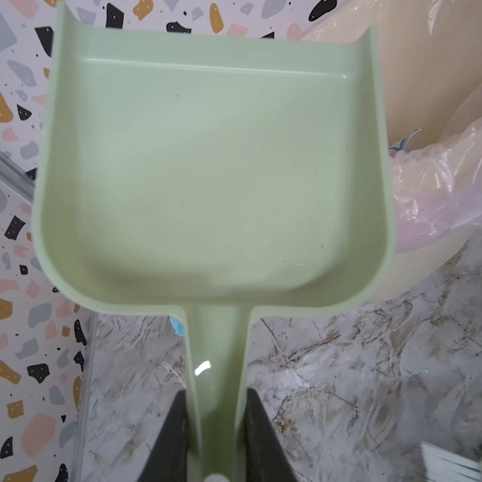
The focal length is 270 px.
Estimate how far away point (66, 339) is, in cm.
57.1
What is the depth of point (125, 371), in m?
0.48
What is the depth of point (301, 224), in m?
0.11
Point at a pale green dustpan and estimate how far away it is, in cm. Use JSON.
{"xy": [214, 208], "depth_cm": 11.1}
